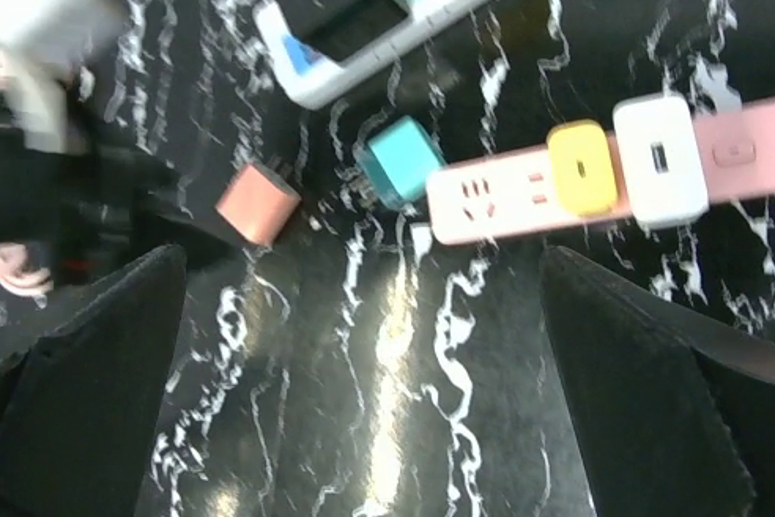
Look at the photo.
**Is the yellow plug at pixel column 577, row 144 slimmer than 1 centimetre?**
no

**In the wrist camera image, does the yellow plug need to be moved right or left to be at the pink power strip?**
right

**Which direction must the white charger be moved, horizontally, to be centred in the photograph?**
left

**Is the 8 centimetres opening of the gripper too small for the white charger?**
no

